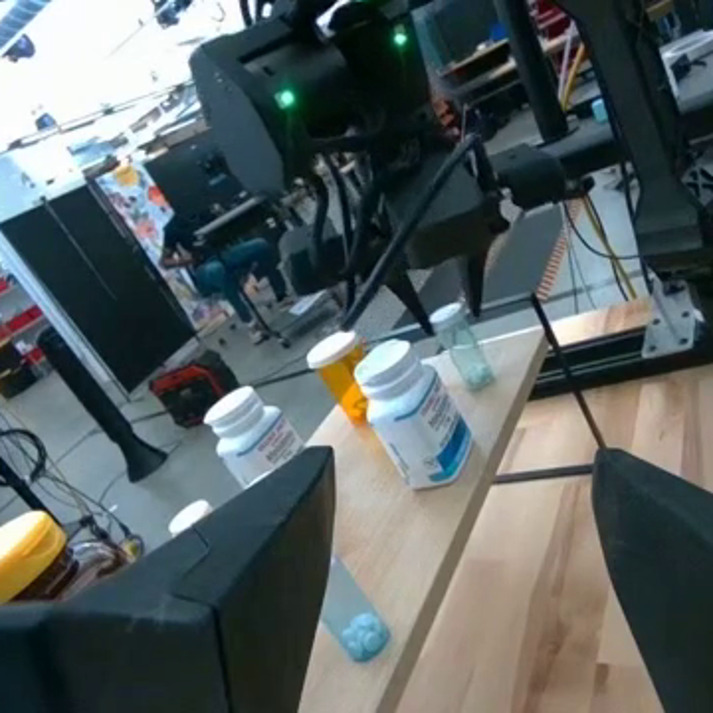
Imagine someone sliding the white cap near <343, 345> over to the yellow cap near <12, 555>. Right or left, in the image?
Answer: Left
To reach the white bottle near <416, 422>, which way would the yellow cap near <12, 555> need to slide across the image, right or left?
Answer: Right
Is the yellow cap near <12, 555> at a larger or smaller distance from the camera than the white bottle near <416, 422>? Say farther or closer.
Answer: Closer
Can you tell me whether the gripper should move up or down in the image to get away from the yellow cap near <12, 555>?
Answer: Up
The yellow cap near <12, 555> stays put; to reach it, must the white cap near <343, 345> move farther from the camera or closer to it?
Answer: Closer
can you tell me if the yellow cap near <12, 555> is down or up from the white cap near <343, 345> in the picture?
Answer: Down
